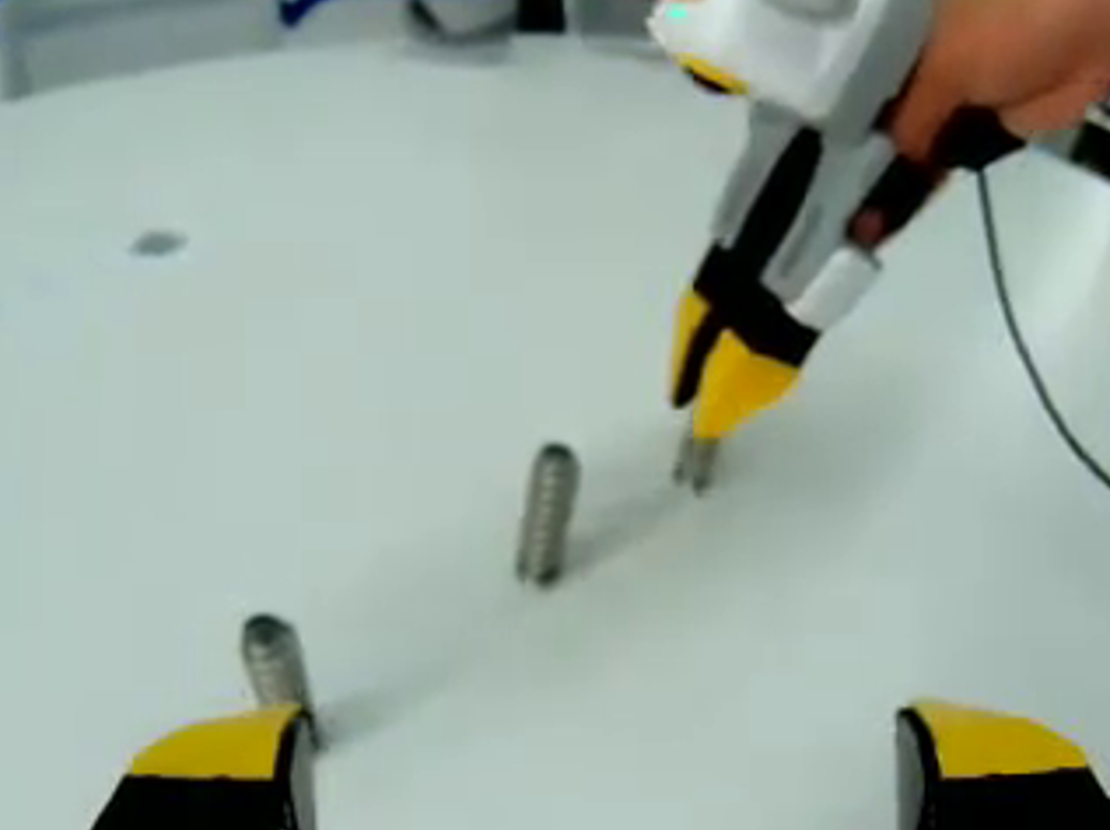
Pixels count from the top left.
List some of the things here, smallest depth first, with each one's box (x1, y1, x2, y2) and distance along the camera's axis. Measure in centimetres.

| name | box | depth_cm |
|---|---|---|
| silver metal bolt | [242, 613, 322, 742] | 15.5 |
| silver metal bolt | [518, 445, 581, 585] | 23.2 |
| silver metal bolt | [672, 434, 721, 494] | 30.5 |

